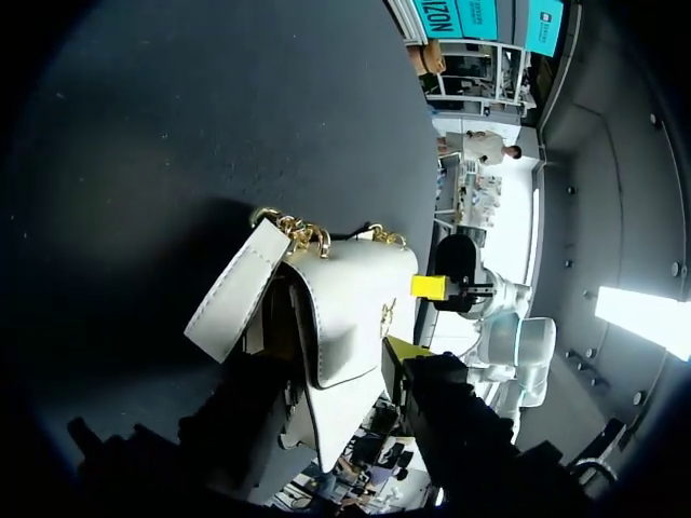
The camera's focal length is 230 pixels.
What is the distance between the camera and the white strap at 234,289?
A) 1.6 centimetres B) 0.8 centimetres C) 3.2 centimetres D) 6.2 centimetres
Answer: D
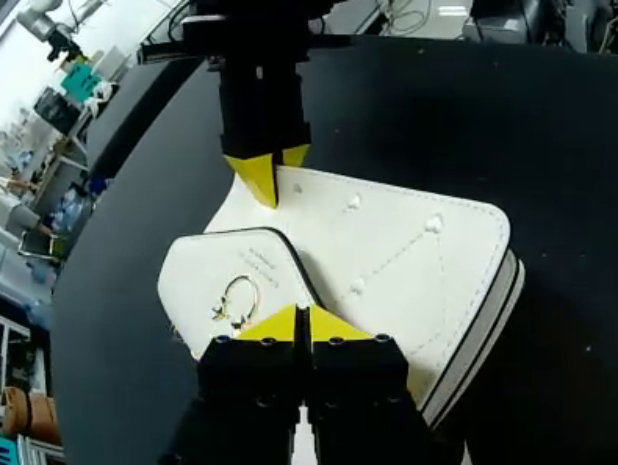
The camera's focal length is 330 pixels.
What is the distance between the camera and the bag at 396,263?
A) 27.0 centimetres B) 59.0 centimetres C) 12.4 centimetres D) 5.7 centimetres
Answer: C
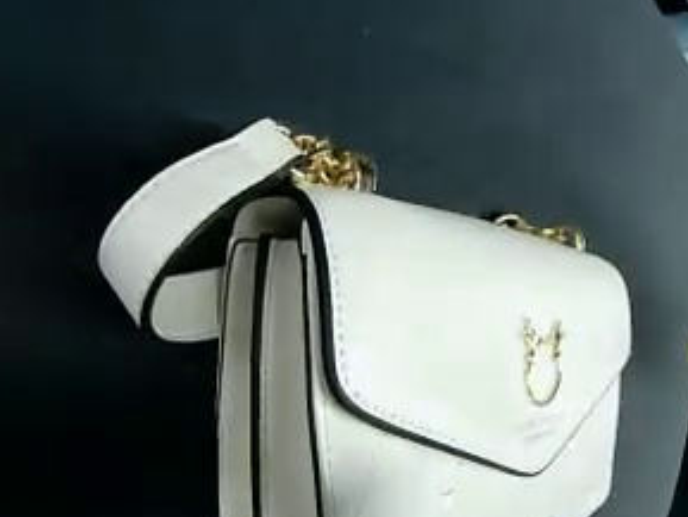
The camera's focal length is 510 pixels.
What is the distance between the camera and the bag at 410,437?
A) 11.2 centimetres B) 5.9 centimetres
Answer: A
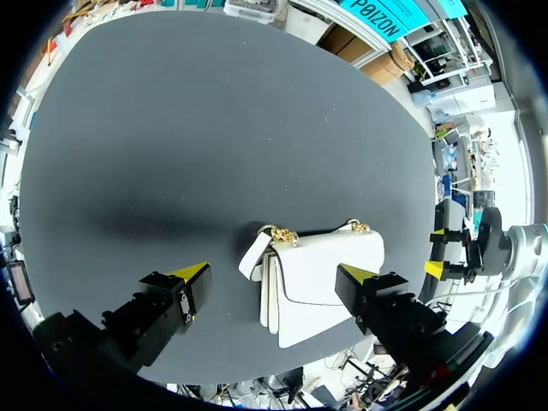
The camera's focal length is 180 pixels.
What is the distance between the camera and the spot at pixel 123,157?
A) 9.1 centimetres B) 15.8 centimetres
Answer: B
